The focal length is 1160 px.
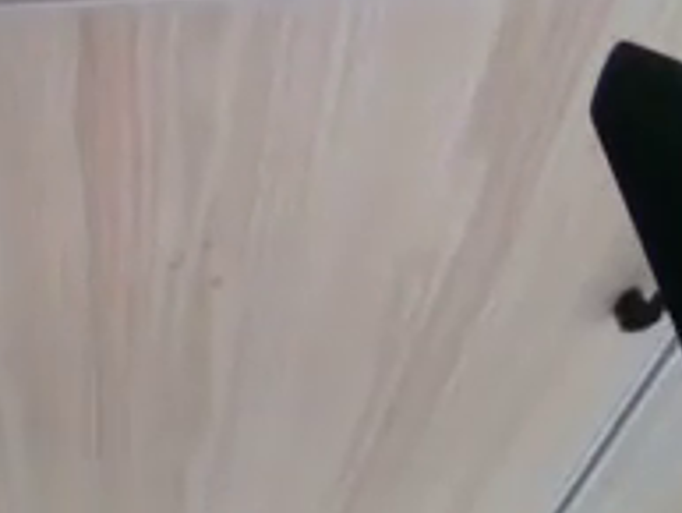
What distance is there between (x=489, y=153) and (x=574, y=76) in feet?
0.178

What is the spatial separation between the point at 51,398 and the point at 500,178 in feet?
0.899

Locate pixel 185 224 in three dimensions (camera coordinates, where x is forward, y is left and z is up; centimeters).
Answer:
(53.0, 7.1, 1.4)

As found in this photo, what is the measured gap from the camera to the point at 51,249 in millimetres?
521

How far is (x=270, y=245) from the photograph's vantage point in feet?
1.844

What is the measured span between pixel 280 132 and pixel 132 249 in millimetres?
101

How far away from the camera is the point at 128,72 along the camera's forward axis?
427 millimetres

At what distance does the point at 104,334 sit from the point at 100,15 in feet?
0.796

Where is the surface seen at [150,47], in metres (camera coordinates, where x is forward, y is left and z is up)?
(0.418, 0.070, 0.076)

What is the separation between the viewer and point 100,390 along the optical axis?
64.7cm

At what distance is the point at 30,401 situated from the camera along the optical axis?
640mm

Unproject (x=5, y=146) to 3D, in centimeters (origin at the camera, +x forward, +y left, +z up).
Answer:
(44.9, 13.4, 4.3)

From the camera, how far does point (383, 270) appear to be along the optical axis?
1.991 ft

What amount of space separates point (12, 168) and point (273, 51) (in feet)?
0.391

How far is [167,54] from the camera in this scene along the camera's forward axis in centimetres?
42.5

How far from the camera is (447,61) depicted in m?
0.474

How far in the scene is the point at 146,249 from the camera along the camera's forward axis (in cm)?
54.0

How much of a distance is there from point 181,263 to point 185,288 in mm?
23
